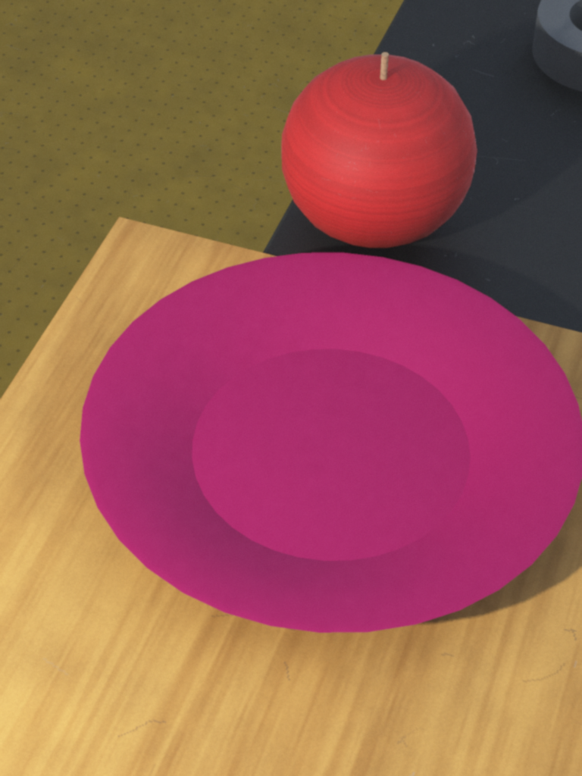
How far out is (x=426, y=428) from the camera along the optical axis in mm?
534

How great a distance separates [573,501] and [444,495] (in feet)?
0.14

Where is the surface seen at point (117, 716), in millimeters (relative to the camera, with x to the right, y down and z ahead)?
(-51, 96, 462)

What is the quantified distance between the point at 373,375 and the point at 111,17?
1.39 m

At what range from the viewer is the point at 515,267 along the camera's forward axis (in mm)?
597

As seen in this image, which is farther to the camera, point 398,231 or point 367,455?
point 398,231

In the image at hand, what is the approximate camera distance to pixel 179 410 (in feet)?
1.75

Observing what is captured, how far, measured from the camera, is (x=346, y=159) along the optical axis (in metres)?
0.56

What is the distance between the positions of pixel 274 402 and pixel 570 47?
0.23 meters

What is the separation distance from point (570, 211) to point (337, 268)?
10.8 cm

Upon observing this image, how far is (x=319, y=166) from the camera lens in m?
0.56

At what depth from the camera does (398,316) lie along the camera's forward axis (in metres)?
0.56

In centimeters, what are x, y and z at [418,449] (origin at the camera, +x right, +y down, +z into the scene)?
(4.3, 2.1, 52.8)

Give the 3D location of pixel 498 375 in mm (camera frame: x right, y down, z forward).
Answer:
(71, -4, 541)

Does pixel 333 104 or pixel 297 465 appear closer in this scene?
pixel 297 465

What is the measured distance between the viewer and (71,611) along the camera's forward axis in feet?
1.59

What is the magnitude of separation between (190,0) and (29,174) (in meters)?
0.36

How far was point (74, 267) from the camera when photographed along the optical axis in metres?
1.56

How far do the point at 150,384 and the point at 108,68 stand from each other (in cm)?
130.6

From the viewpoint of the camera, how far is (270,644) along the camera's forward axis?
0.48m
